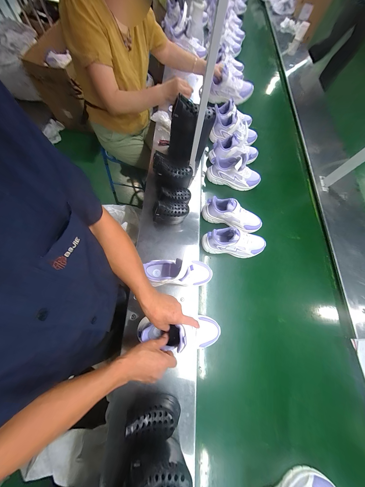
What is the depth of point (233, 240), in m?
0.574
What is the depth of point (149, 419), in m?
0.376
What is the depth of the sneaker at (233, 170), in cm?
72.7
